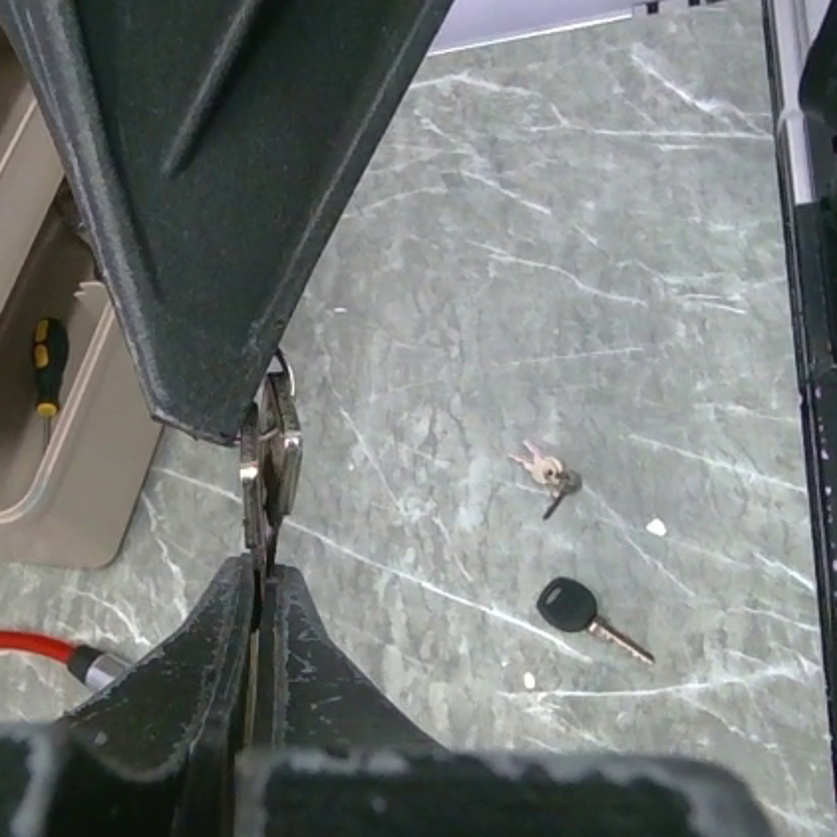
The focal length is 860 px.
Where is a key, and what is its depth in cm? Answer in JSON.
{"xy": [567, 605], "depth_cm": 44.6}
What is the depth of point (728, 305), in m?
0.502
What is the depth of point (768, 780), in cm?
38.2
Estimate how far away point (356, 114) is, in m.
0.123
